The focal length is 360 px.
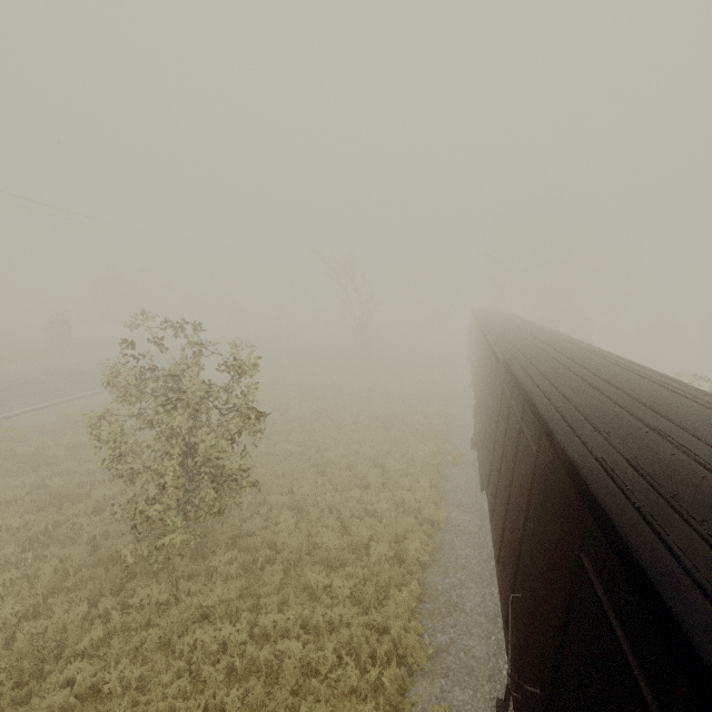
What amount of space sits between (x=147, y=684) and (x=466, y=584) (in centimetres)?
643

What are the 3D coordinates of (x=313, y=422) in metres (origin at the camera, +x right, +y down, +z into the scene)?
(-2.09, 3.23, 17.36)

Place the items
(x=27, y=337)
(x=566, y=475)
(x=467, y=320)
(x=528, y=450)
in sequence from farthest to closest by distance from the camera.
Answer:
(x=467, y=320) → (x=27, y=337) → (x=528, y=450) → (x=566, y=475)

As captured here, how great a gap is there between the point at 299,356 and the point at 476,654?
87.9 feet

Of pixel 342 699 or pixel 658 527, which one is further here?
pixel 342 699

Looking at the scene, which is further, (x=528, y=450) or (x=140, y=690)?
(x=140, y=690)

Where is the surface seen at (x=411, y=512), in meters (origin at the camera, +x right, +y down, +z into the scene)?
(1.73, 4.92, 11.20)

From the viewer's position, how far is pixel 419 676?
6270 millimetres

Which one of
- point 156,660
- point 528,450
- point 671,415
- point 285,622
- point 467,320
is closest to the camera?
point 671,415

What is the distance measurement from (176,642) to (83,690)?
148cm

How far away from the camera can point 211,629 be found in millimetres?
6535

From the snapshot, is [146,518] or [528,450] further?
[146,518]

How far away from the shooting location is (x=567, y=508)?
11.7ft

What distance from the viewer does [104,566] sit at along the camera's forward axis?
25.2 feet

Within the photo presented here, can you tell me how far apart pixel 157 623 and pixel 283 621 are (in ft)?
8.28

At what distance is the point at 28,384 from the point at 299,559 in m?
19.8

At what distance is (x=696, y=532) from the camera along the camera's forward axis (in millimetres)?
2348

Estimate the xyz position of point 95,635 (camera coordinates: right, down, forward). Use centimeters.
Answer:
(-494, 530, 674)

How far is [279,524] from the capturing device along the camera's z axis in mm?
9758

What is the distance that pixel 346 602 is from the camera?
7.74 meters

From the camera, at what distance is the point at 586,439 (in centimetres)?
384

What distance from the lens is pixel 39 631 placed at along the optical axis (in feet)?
21.6

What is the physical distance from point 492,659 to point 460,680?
2.52 ft
